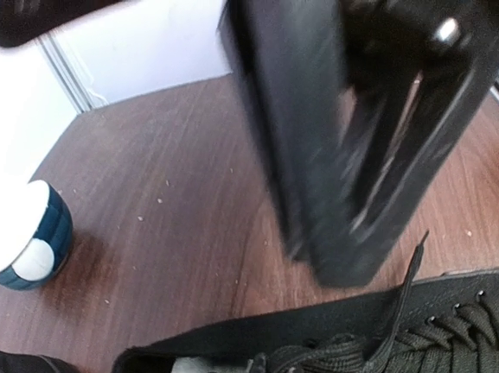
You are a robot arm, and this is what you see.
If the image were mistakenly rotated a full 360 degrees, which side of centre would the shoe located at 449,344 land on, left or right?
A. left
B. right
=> B.
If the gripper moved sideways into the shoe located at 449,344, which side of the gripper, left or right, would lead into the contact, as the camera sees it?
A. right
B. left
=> A.
